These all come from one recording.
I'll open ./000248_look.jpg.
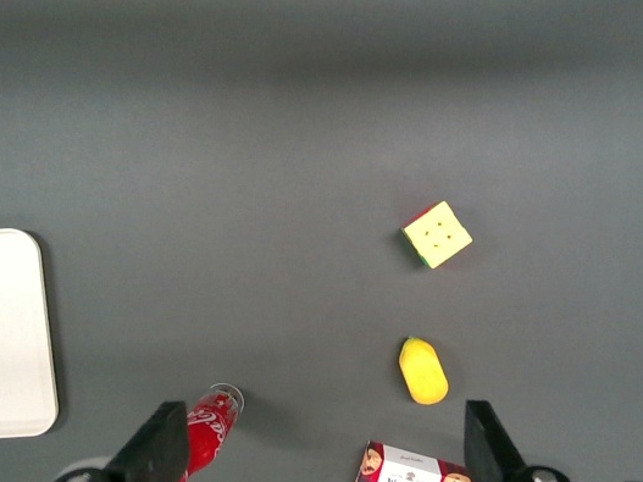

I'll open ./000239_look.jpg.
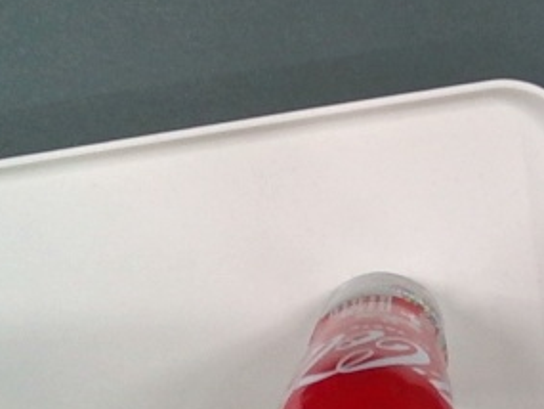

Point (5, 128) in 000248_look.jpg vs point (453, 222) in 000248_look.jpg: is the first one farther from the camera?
Yep
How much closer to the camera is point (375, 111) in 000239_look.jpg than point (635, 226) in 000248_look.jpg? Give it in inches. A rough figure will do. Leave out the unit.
11
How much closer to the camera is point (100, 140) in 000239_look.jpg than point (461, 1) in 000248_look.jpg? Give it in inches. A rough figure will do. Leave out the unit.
10
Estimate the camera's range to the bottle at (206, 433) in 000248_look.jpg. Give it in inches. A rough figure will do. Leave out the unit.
20
